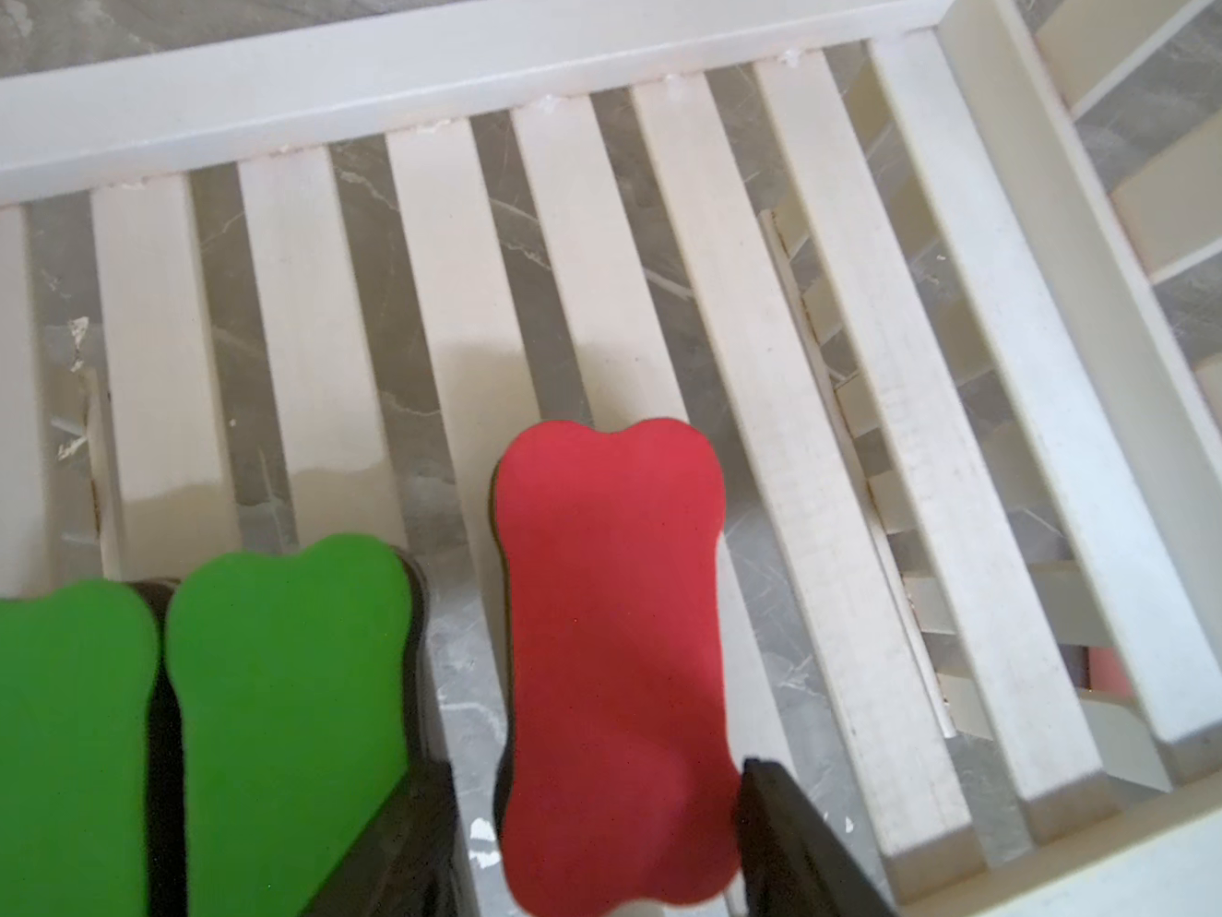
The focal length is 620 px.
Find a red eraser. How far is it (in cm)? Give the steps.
Position in the image: (608, 503)
Opposite edges: (511, 675), (722, 669)
Span in pixels = √((722 - 511)² + (675 - 669)²) = 211 px
Real span ≈ 3.3 cm
Depth = focal length · real span / span in pixels = 620 · 3.3 / 211 = 9.7 cm
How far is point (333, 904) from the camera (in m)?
0.067
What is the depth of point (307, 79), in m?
0.130
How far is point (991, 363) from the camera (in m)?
0.137
